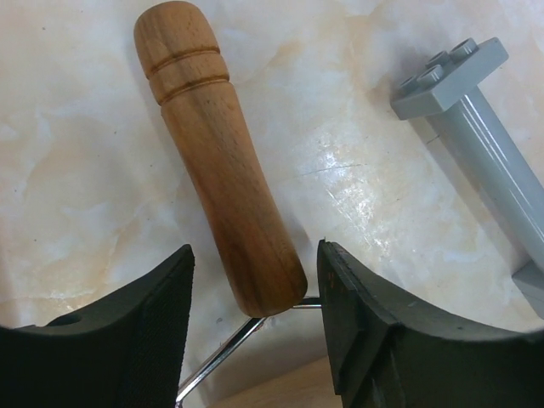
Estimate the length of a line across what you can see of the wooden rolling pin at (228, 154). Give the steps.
Actual span ~ 2.5 cm
Edge pixels: (187, 170), (252, 145)
Apparent span = sqrt((252 - 187)**2 + (170 - 145)**2) = 70 px
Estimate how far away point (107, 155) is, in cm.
15.0
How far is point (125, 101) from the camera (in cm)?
14.9
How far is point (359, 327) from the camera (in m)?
0.091
